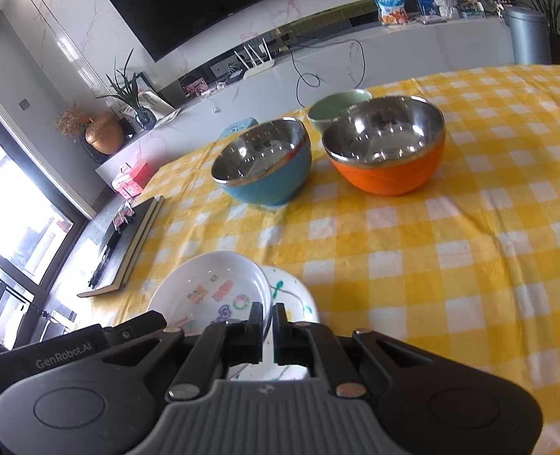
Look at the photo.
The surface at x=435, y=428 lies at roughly 3.9 centimetres from the camera.
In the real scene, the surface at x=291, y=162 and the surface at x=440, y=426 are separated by 26.2 centimetres, point to point.
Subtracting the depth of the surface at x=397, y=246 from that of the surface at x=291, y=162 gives 5.1 centimetres.
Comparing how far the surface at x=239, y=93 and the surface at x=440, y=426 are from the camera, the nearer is the surface at x=440, y=426.
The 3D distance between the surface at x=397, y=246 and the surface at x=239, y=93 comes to 142.7 centimetres.
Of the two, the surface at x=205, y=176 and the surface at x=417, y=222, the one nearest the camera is the surface at x=417, y=222.
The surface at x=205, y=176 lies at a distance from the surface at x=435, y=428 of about 49.3 centimetres.
